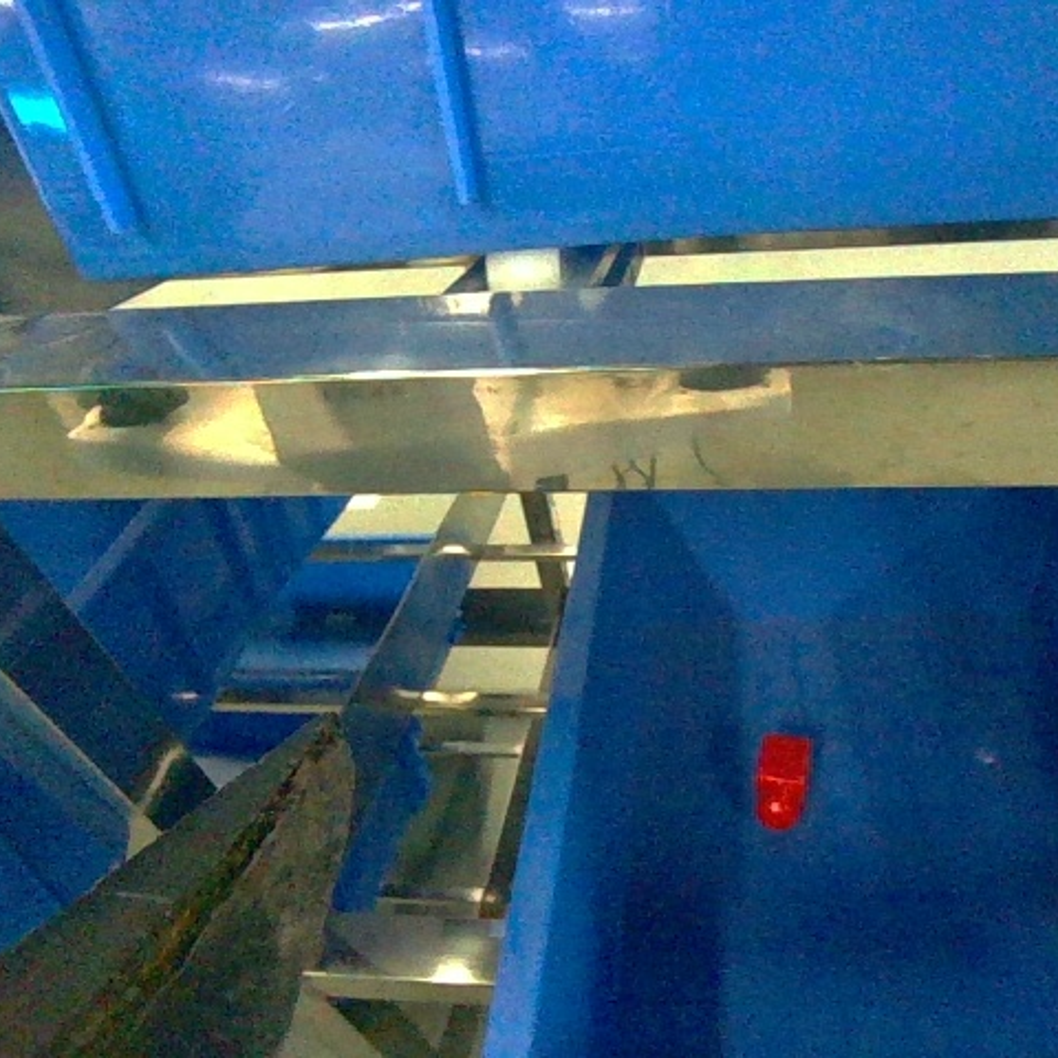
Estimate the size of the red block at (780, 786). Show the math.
Actual size ≈ 6.2 cm
Endpoints: (776, 830), (786, 734)
Size in the image = √((786 - 776)² + (830 - 734)²) = 97 px
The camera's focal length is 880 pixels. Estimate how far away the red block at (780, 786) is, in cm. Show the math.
Distance from the camera = focal length · actual size / size in the image = 880 · 6.2 / 97 = 56.2 cm
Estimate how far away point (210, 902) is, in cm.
7.0
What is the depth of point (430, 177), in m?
0.224
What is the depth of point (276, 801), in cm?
8.0
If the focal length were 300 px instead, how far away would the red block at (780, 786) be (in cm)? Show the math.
Distance from the camera = focal length · actual size / size in the image = 300 · 6.2 / 97 = 19.2 cm
